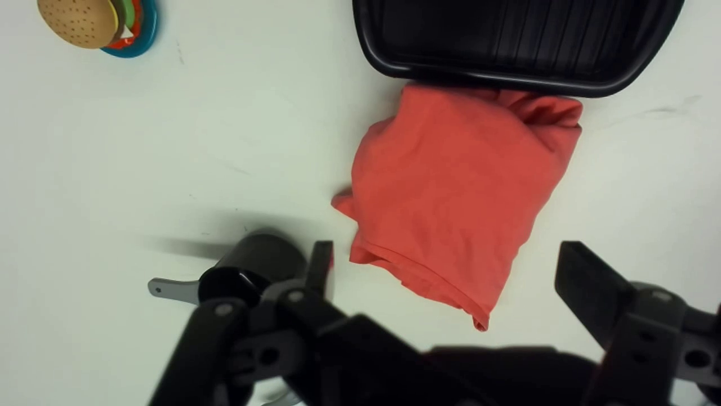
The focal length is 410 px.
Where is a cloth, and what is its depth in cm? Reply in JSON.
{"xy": [462, 161], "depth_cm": 36.0}
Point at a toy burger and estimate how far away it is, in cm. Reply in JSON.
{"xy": [111, 26], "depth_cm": 37.9}
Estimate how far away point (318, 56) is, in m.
0.41
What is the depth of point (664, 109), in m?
0.38
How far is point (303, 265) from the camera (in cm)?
51.9
